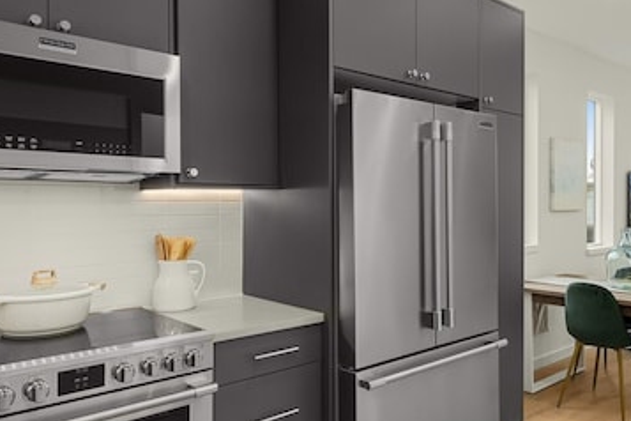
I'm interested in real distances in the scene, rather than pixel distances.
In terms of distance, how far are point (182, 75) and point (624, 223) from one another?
16.0ft

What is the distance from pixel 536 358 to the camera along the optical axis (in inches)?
175

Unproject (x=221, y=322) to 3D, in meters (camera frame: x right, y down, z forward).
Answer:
(-0.33, 0.41, 2.26)

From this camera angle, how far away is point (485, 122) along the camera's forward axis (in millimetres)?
2685

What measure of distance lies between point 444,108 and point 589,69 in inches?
135

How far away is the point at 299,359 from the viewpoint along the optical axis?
230 centimetres

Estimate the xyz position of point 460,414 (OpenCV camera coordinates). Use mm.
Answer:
(656, 919, 2598)

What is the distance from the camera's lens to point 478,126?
2.66 m

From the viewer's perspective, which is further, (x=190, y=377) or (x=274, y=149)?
(x=274, y=149)

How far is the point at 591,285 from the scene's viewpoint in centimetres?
348

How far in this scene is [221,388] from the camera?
2120 mm

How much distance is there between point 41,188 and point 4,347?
25.0 inches

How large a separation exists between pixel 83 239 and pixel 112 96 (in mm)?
605

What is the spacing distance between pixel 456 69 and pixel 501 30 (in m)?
0.47

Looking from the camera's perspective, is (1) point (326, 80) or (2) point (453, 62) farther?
(2) point (453, 62)

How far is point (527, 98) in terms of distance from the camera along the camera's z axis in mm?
4568

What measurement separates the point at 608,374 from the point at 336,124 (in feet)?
11.3

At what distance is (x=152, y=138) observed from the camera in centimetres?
225

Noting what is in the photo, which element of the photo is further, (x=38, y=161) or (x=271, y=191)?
(x=271, y=191)

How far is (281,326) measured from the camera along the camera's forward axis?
223cm

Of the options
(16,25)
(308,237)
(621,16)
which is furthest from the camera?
(621,16)

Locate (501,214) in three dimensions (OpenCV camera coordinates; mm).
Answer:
(993, 23, 3039)

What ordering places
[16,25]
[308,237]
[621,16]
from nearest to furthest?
[16,25], [308,237], [621,16]
